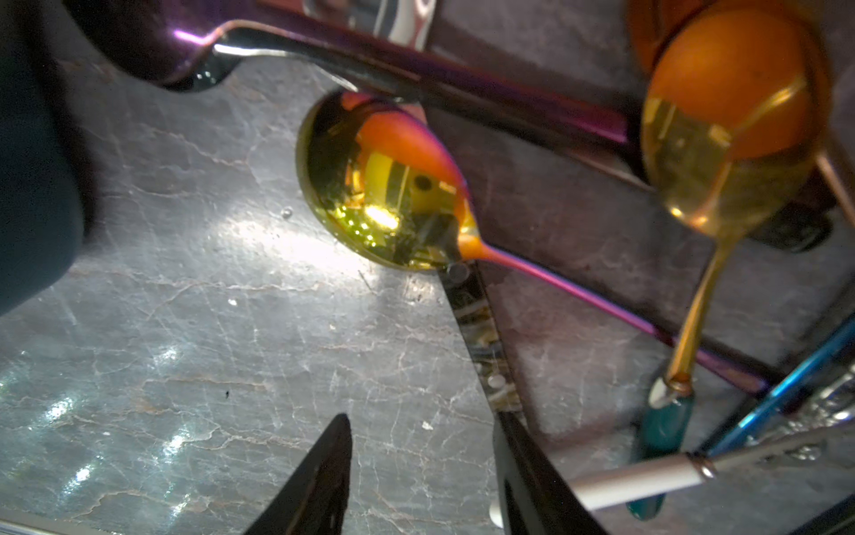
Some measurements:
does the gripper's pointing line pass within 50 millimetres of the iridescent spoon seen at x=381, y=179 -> No
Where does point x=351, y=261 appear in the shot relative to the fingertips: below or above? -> Above
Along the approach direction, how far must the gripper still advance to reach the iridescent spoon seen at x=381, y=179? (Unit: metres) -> 0.015 metres
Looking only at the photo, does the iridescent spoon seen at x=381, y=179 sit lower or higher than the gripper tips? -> Higher
